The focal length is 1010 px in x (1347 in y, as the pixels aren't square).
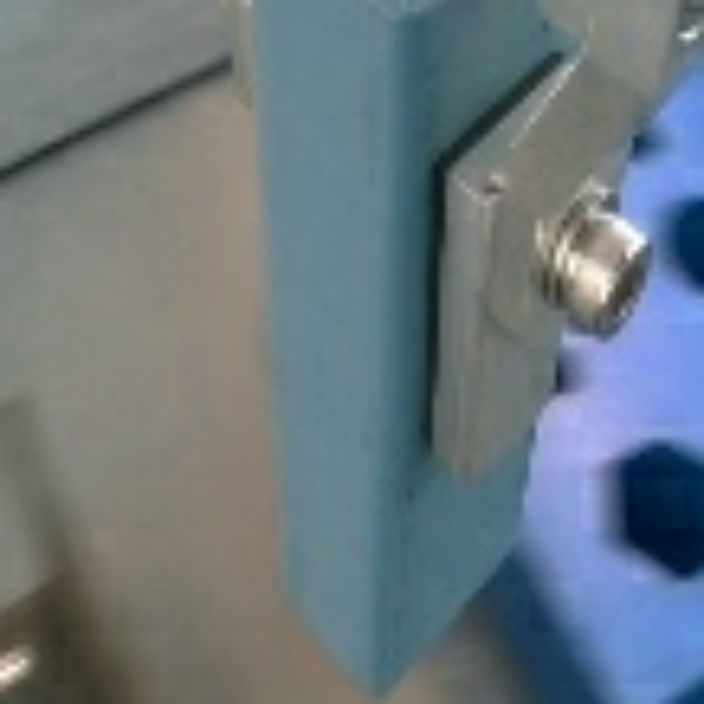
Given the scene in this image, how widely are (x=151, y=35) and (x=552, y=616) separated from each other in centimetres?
31.2

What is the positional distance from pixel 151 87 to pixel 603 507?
292 mm

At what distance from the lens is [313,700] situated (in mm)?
334

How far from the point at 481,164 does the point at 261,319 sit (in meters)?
0.319

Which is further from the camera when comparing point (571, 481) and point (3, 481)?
point (3, 481)

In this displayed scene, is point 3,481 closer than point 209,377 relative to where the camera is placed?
Yes

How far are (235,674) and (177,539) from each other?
0.163ft

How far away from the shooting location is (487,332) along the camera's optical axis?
123 millimetres

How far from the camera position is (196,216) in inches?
18.27

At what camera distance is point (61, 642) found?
33.9cm

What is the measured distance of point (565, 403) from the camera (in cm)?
33.6

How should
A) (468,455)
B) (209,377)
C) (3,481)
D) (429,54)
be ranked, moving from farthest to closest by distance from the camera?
(209,377)
(3,481)
(468,455)
(429,54)

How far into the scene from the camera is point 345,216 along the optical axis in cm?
12.2

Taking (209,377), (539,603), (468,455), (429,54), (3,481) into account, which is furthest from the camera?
(209,377)

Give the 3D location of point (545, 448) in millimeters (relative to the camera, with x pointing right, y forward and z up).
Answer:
(63, 326, -24)

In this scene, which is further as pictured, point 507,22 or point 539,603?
point 539,603

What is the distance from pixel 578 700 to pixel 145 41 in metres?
0.328

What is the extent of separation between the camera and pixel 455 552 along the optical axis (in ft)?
0.545

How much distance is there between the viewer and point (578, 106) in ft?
0.365

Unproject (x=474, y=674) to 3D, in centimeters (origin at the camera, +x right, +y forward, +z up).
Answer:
(4.2, 33.8, -8.3)

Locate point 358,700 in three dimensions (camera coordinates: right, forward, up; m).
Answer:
(0.002, 0.333, -0.089)

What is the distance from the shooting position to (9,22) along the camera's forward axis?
18.80 inches

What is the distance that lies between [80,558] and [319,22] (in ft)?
0.697
